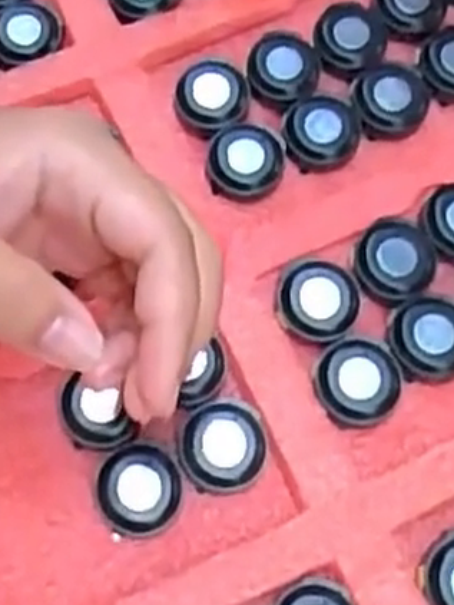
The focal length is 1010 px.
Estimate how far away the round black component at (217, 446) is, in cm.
34.3
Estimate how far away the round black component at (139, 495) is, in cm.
33.6
